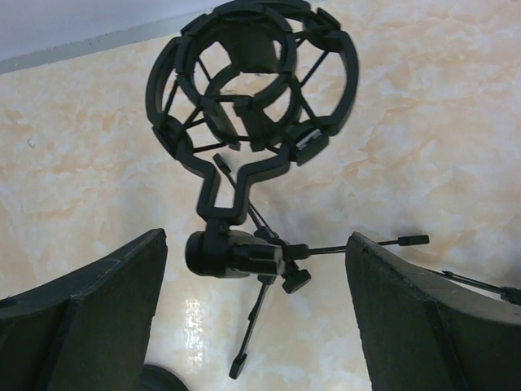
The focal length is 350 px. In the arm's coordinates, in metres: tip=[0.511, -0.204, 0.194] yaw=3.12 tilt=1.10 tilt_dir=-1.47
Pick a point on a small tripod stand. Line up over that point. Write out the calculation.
Small tripod stand: at (295, 276)
Spot straight below the gripper: (252, 241)
Gap right in the image ≈ 0.004 m
Gap up in the image ≈ -0.016 m
Image right, in the arm's axes = (cos(yaw), sin(yaw)) = (cos(3.12), sin(3.12)) = (-1.000, 0.022)
Image up, in the arm's axes = (-sin(yaw), cos(yaw)) = (-0.022, -1.000)
Move = gap right * image right + gap up * image up = 0.004 * (-1.000, 0.022) + (-0.016) * (-0.022, -1.000) = (-0.004, 0.016) m
Goal = tip + move = (0.511, -0.204) + (-0.004, 0.016) = (0.507, -0.188) m
Distance to move = sqrt((-0.004)^2 + 0.016^2) = 0.016 m
Lined up before the move (within 0.02 m)? 0.016 < 0.02, so yes
